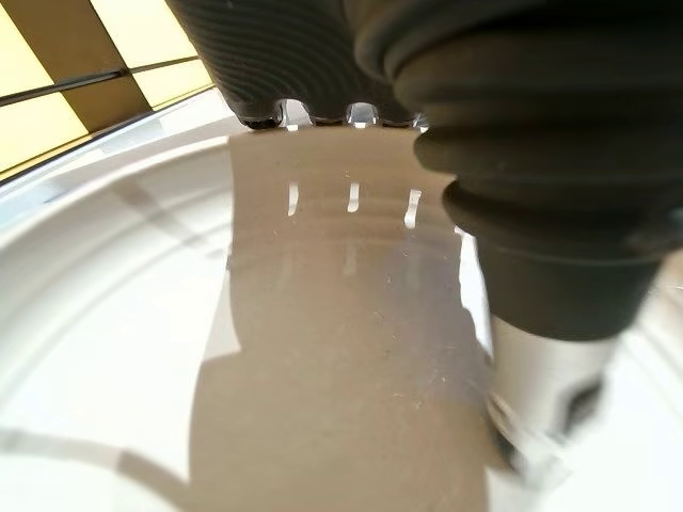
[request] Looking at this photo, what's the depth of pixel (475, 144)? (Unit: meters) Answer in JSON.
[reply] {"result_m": 0.059}
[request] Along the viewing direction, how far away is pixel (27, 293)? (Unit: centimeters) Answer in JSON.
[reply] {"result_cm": 12.8}
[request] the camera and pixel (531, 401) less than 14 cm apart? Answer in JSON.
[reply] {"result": true}
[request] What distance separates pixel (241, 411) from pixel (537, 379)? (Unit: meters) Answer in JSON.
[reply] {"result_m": 0.089}
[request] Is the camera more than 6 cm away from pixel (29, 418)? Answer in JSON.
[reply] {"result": true}
